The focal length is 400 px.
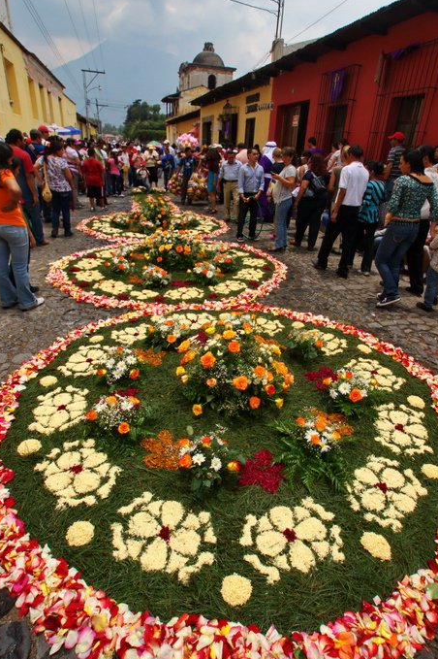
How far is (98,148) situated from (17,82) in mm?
8023

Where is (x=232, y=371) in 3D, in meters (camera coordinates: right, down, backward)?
(0.12, 0.36, -3.44)

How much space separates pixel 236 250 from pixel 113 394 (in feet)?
18.3

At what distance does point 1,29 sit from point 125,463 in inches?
699

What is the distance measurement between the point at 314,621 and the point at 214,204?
40.7 ft

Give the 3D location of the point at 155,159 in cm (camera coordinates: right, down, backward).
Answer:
(-263, -707, -1642)

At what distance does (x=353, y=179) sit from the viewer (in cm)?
629

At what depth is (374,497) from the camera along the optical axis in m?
2.75

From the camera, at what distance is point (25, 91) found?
18357mm

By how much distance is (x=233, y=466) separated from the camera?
8.80 feet

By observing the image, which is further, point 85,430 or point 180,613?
point 85,430

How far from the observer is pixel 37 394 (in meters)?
3.75

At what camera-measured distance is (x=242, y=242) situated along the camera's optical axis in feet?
30.4

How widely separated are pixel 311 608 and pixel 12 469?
219 centimetres

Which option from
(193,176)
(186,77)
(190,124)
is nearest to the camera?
(193,176)

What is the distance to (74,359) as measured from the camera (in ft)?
14.0

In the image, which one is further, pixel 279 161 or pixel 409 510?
pixel 279 161

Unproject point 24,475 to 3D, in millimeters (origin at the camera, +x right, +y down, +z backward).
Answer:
(-1369, 1023, -2898)

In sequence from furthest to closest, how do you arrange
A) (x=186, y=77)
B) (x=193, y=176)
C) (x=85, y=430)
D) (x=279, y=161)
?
(x=186, y=77)
(x=193, y=176)
(x=279, y=161)
(x=85, y=430)

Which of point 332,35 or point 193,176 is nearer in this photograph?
point 332,35

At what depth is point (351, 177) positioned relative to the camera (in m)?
6.28

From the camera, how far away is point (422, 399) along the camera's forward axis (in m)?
3.82

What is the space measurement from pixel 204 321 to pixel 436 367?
275 cm
